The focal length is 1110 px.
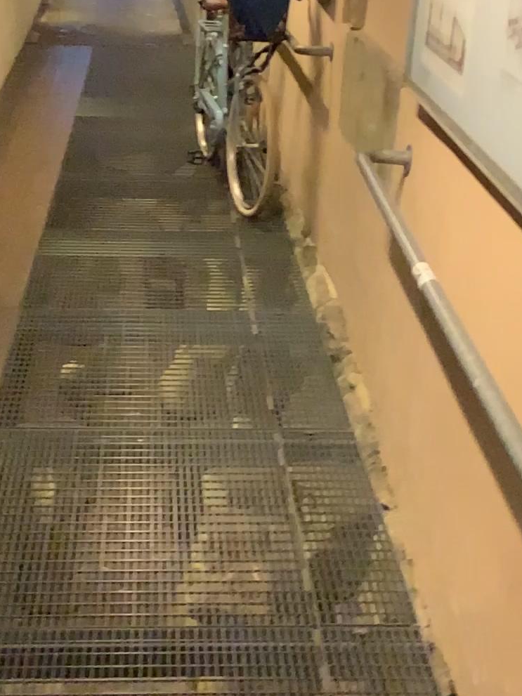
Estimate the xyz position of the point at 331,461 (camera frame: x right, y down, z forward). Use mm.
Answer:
(221, 356, 3536)

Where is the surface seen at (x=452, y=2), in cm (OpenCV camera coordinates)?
(48, -87, 283)

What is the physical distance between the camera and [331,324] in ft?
14.7

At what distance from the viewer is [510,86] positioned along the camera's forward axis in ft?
7.58

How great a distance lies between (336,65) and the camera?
15.8 feet

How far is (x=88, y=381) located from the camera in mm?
3876

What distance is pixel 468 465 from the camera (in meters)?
2.52

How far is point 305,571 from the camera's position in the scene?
2974mm

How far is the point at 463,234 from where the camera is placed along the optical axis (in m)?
2.74

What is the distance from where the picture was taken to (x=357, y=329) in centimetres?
409

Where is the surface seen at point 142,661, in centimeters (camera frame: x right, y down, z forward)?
(-28, 74, 262)

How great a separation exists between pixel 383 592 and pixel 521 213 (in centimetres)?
115

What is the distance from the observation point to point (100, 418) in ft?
11.9
